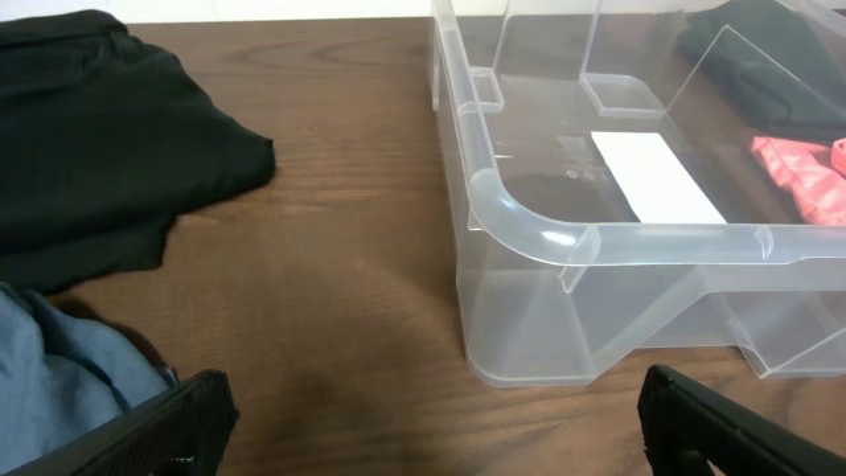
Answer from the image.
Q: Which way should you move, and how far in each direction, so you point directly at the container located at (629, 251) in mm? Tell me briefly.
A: Go 62mm right and 12mm up.
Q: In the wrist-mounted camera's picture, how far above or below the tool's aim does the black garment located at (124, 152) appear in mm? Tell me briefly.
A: The black garment located at (124, 152) is 2mm up.
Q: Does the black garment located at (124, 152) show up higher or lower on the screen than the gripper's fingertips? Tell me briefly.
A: The black garment located at (124, 152) is higher in the frame.
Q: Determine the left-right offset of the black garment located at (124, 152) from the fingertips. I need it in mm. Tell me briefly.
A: Should be 192mm left.
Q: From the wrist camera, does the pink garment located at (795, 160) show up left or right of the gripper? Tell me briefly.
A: Pretty sure it's right.
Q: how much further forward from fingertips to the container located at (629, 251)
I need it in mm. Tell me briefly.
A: 43mm from the fingertips.
